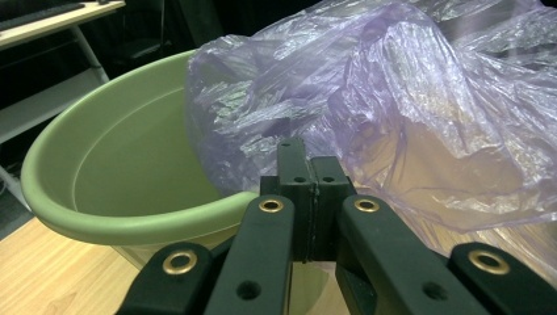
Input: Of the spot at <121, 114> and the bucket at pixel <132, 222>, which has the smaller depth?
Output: The bucket at pixel <132, 222>.
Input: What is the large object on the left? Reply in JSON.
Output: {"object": "green bucket"}
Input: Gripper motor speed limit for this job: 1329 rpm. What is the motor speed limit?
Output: The gripper motor speed limit is 1329 rpm.
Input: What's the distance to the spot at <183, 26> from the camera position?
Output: 151.6 centimeters.
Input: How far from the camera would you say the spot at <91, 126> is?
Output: 22.5 centimeters.
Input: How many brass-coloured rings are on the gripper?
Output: Four rings
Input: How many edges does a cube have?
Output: Twelve edges
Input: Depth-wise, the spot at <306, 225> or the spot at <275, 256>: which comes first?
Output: The spot at <275, 256>.
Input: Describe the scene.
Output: A dark gripper with closed jaws reaches toward a green bucket and a crumpled, translucent purple plastic bag. The bag hangs over the right side of the bucket, which is on a light wood-look surface. The background is dark, with part of a desk visible at the upper left.
